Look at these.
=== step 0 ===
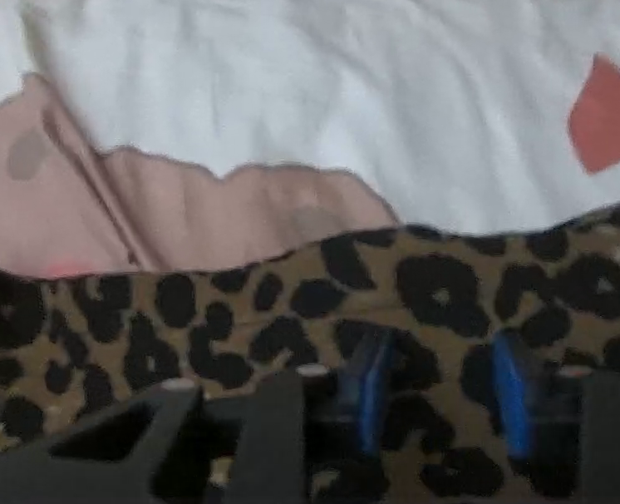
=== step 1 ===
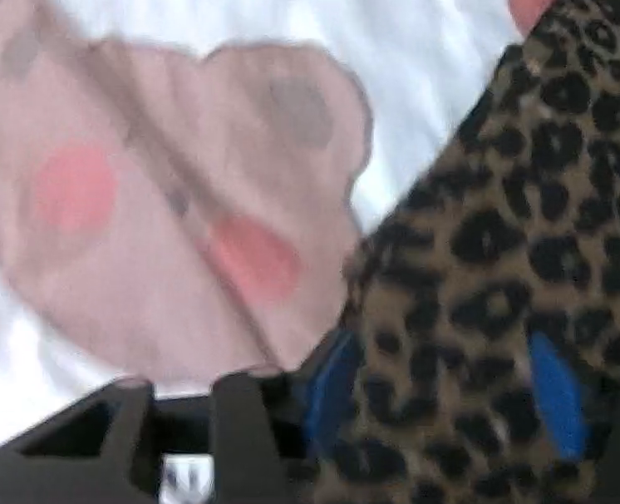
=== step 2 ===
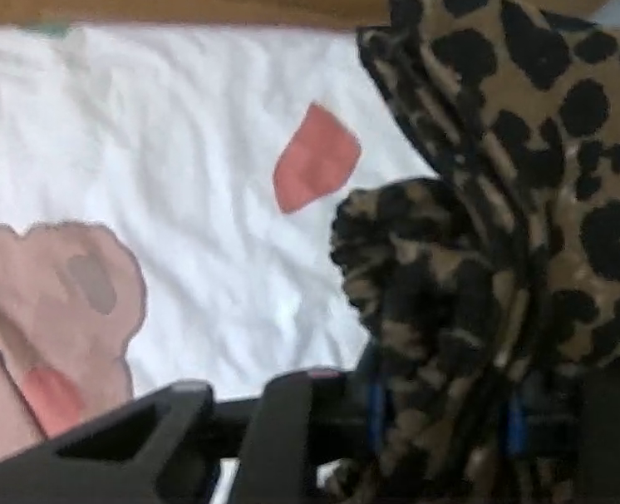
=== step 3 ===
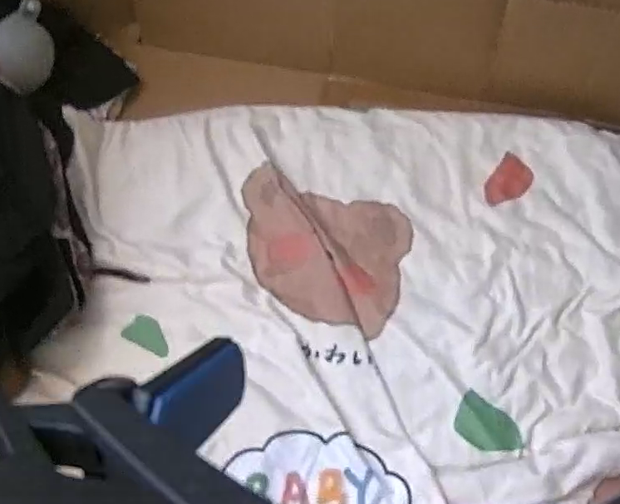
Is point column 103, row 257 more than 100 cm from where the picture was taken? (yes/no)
no

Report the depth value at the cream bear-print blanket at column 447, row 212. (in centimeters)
62.3

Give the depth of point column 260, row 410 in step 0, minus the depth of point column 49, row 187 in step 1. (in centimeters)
-12.7

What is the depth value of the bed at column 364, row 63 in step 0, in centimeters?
27.8

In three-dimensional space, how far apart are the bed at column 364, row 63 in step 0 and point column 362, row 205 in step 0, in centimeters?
7.9

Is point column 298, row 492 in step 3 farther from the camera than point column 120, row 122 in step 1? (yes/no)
yes

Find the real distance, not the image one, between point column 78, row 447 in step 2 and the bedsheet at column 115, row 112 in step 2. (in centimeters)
30.5

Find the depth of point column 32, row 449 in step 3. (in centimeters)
8.0

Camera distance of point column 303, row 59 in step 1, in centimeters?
25.1

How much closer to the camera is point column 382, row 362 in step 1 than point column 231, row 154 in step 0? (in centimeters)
3.9

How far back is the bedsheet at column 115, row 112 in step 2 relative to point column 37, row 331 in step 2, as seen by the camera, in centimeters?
5.5

